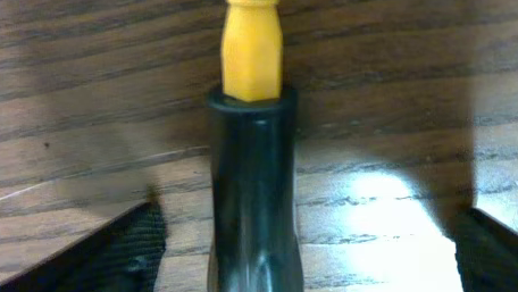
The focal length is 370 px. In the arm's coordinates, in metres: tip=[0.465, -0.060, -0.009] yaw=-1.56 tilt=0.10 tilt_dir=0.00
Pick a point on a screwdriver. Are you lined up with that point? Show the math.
Screwdriver: at (256, 268)
Going straight down, the gripper lands at: (309, 224)
Error right in the image ≈ -0.012 m
Error up in the image ≈ 0.003 m
Image right, in the arm's axes = (cos(yaw), sin(yaw)) = (cos(-1.56), sin(-1.56)) = (0.011, -1.000)
Image up, in the arm's axes = (-sin(yaw), cos(yaw)) = (1.000, 0.011)
Move = error right * image right + error up * image up = -0.012 * (0.011, -1.000) + 0.003 * (1.000, 0.011) = (0.003, 0.012) m
Goal = tip + move = (0.465, -0.060) + (0.003, 0.012) = (0.468, -0.048) m
Distance to move = sqrt(0.003^2 + 0.012^2) = 0.012 m
Lined up (within 0.02 m)? 0.012 < 0.02, so yes
